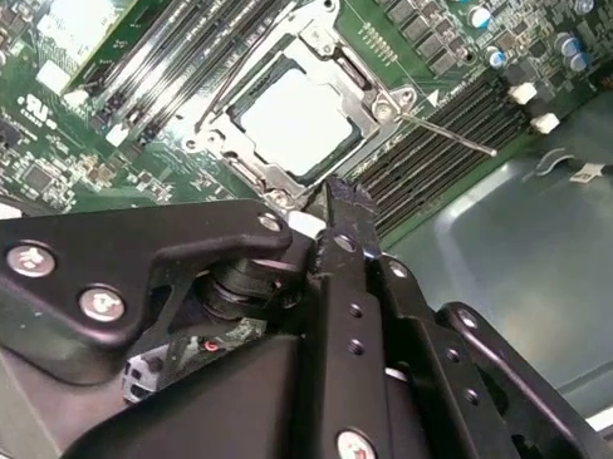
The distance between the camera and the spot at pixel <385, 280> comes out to 12.2 cm.
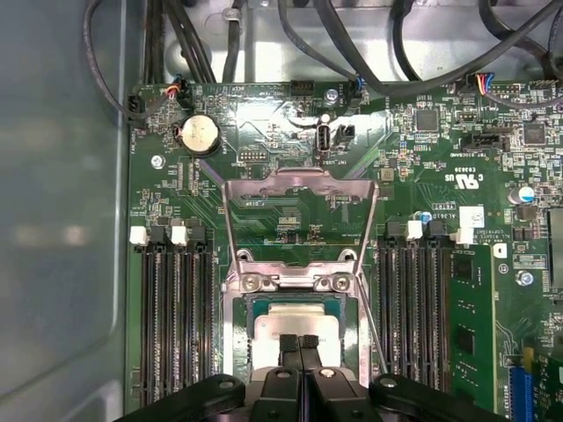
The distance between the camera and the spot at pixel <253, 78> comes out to 20.6 cm.
